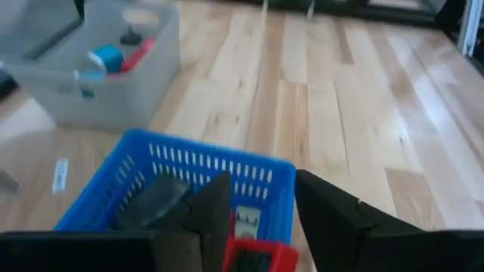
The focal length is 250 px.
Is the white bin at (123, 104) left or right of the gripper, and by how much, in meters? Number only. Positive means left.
0.138

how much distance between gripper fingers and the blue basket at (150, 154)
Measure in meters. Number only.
0.152

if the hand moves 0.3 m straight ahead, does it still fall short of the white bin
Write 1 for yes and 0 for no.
0

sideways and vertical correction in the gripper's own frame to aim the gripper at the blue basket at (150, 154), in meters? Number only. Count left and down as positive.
[0.097, 0.036]

